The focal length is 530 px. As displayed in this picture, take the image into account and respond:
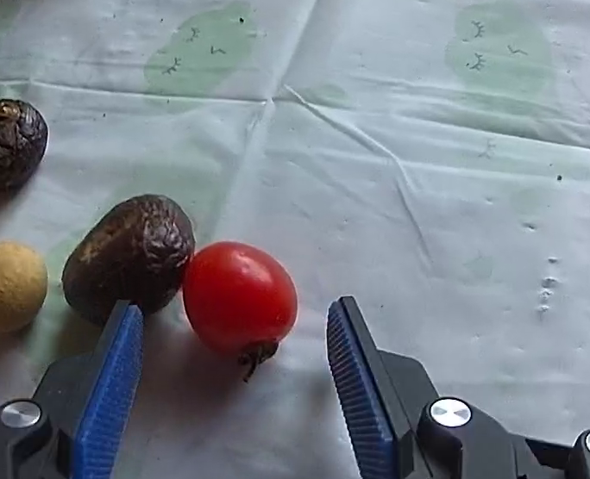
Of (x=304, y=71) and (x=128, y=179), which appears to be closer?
(x=128, y=179)

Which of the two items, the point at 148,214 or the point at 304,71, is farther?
the point at 304,71

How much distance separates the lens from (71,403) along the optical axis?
80 mm

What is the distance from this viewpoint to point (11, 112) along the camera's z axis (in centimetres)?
17.2

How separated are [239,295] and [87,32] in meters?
0.18

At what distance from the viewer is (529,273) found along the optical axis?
138mm

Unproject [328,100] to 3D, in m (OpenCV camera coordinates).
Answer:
(0.012, -0.049, 0.183)

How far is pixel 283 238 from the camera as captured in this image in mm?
154

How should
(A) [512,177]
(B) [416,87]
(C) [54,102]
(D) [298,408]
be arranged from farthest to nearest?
(C) [54,102], (B) [416,87], (A) [512,177], (D) [298,408]

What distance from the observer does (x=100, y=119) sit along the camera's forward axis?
0.19 meters

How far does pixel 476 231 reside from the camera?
0.15 m

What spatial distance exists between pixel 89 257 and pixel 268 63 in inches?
4.31

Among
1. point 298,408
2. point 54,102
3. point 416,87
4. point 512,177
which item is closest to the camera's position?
point 298,408

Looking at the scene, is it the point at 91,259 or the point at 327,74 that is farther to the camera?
the point at 327,74

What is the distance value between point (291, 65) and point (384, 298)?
0.337ft

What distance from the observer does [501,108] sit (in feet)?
0.57

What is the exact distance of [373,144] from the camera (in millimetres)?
170

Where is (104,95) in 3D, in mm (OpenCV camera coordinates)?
(-78, -59, 202)

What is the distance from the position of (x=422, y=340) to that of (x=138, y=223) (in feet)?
0.26

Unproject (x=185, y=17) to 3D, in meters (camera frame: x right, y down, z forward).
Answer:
(-0.050, -0.102, 0.226)

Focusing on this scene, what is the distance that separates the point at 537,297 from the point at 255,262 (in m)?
0.08

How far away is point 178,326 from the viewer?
0.463ft

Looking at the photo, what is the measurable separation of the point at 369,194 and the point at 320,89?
5.1cm
